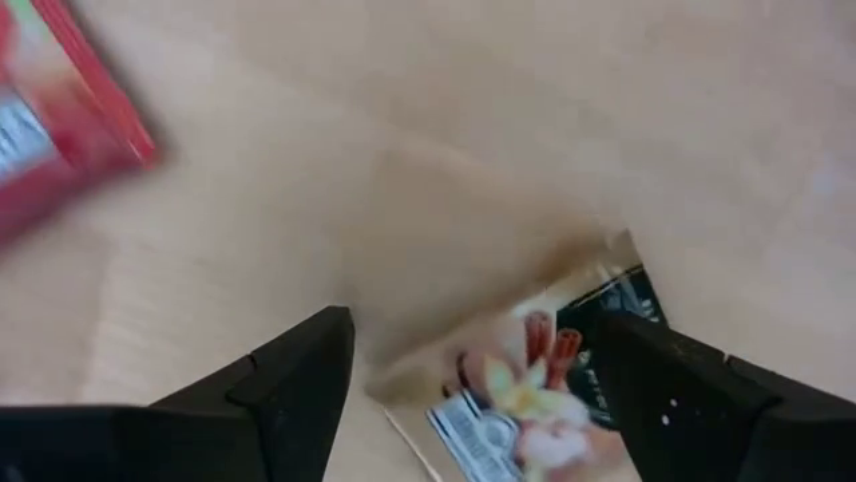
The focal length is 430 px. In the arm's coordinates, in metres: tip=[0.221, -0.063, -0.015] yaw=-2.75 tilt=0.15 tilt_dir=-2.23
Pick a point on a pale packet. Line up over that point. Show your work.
Pale packet: at (543, 388)
Where the gripper would land: (471, 315)
Offset right in the picture ≈ 0.019 m
Offset up in the picture ≈ -0.022 m
Picture right, in the arm's axes = (cos(yaw), sin(yaw)) = (cos(-2.75), sin(-2.75)) = (-0.924, -0.382)
Picture up, in the arm's axes = (-sin(yaw), cos(yaw)) = (0.382, -0.924)
Move = offset right × picture right + offset up × picture up = 0.019 × (-0.924, -0.382) + (-0.022) × (0.382, -0.924) = (-0.026, 0.013) m
Goal = tip + move = (0.221, -0.063) + (-0.026, 0.013) = (0.195, -0.050) m
Distance to move = √((-0.026)² + 0.013²) = 0.029 m
Already lined up (within 0.02 m)? 0.029 ≥ 0.02, so no
